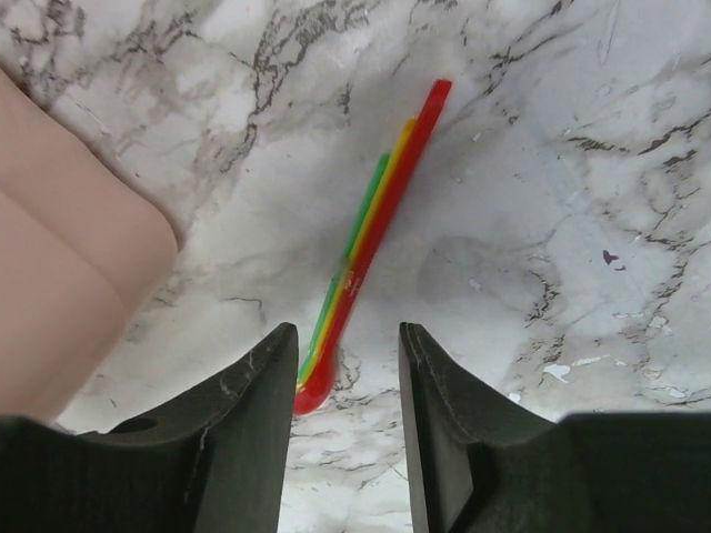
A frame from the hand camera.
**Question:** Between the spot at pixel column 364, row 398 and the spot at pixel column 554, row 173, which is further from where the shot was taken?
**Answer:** the spot at pixel column 364, row 398

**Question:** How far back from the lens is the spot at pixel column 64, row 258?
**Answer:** approximately 5.0in

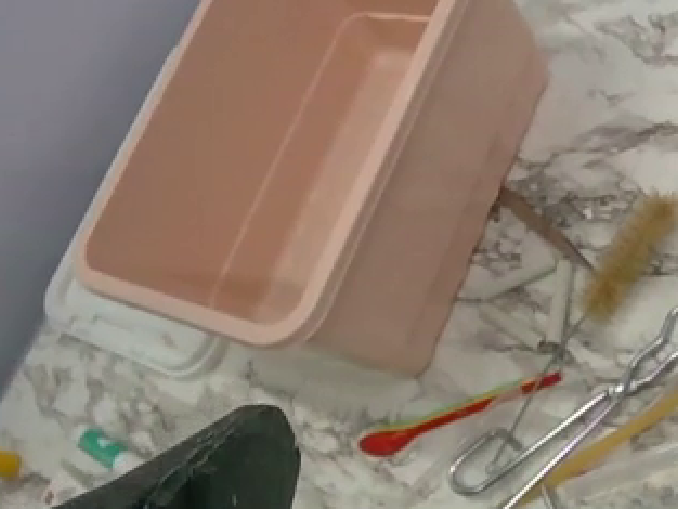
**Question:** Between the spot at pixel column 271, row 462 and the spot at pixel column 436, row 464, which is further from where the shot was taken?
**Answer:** the spot at pixel column 436, row 464

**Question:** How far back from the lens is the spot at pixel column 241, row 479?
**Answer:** approximately 5.1in

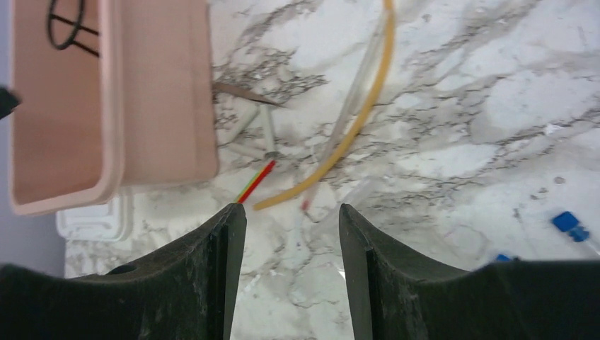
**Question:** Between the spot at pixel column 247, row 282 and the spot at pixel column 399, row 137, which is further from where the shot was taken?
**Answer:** the spot at pixel column 247, row 282

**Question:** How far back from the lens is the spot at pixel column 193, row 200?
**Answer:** approximately 15.8in

